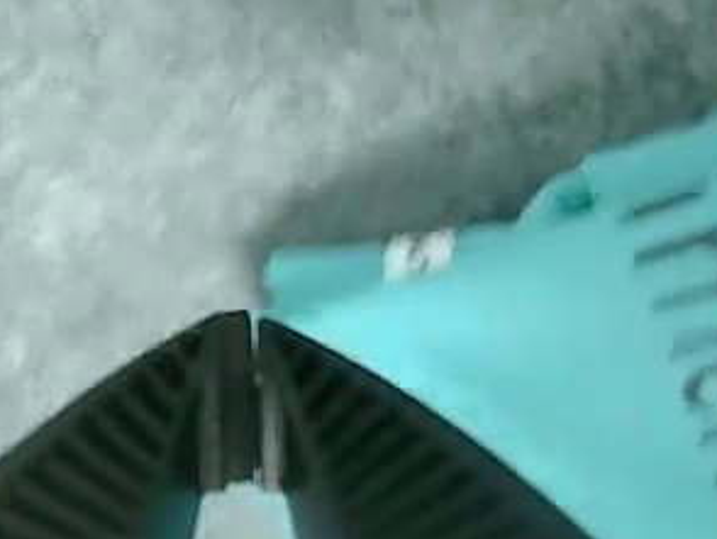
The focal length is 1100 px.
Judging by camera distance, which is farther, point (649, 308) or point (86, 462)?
point (649, 308)

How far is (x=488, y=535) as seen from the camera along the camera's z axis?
97 millimetres

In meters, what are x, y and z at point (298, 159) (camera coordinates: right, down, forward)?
(-0.010, -0.017, 0.175)

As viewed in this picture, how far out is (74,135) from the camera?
0.17 m

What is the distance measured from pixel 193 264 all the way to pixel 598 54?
73 millimetres

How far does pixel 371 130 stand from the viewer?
0.17 metres

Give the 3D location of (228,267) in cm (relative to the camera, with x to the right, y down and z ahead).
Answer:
(-2.2, 0.0, 18.2)

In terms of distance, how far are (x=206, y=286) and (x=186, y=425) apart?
0.233 ft

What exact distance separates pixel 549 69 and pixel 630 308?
0.04 metres

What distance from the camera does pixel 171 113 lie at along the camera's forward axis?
172 millimetres

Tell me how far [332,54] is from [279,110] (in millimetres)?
12

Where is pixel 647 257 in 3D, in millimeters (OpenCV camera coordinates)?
(41, -2, 157)

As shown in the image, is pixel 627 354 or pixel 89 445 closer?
pixel 89 445

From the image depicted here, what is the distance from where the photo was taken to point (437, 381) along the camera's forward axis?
15.2 cm

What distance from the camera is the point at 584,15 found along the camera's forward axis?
16.5 centimetres

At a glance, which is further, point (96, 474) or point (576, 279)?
point (576, 279)

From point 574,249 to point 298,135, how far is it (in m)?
0.05

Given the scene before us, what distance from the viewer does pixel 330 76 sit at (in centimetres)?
16.9

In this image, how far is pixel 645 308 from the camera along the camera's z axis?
158mm

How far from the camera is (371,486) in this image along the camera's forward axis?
104 millimetres

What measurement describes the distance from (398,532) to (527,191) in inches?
3.49
